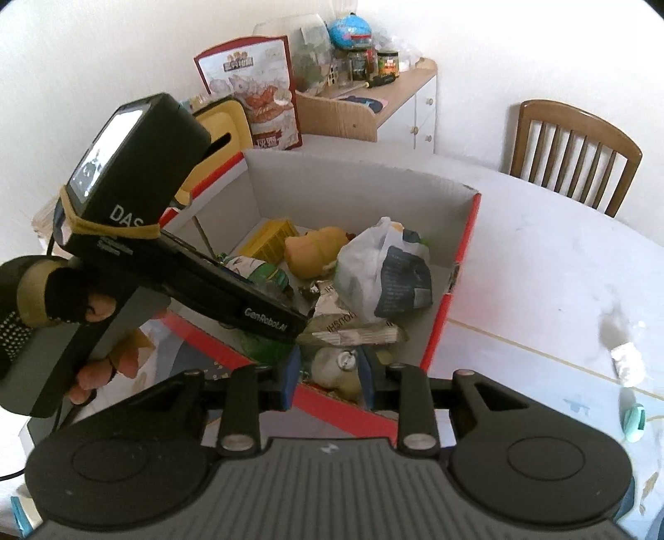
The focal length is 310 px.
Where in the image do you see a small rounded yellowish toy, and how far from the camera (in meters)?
(338,370), 0.250 meters

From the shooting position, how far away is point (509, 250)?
331 mm

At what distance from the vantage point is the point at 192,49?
1.506ft

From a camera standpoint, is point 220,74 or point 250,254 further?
point 220,74

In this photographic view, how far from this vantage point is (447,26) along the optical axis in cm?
71.0

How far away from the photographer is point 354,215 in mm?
348

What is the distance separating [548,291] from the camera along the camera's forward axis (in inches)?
11.25

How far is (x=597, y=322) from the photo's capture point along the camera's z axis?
248mm

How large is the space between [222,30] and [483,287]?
72.5 cm

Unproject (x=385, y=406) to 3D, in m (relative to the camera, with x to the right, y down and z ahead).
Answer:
(0.016, 0.039, 0.090)

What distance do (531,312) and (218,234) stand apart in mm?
372

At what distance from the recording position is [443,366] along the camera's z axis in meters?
0.261

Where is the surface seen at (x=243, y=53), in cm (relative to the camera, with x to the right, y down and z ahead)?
(-15.3, -38.3, 40.1)

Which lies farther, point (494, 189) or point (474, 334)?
point (494, 189)

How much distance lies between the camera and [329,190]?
340 mm

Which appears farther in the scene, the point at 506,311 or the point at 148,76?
the point at 148,76

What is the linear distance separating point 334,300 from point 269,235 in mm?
133

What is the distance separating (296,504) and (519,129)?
106.2 centimetres
